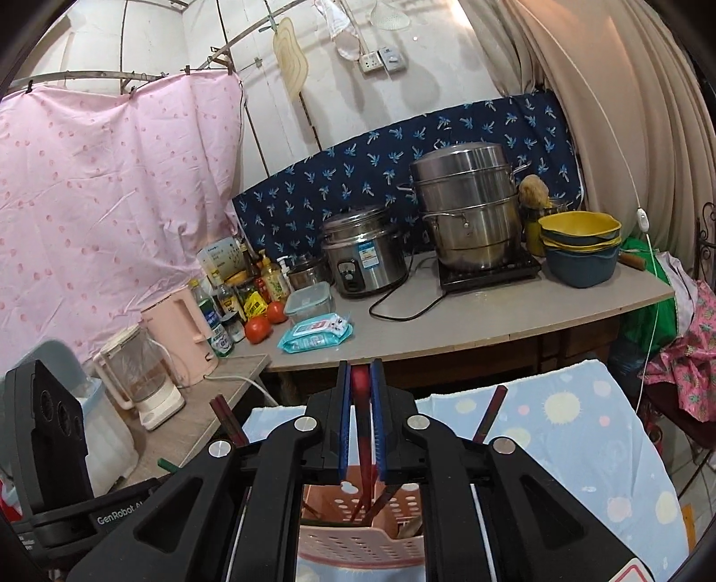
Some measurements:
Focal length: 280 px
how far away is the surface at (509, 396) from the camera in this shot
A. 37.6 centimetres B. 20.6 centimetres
A
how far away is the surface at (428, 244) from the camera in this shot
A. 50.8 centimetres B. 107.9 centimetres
B
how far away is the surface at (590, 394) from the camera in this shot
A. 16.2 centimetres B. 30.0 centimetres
B
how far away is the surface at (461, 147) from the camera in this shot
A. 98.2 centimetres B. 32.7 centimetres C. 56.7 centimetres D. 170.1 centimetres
C
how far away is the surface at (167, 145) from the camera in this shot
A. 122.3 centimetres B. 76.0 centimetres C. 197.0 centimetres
B
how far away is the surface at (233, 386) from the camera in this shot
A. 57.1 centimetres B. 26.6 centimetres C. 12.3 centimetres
A
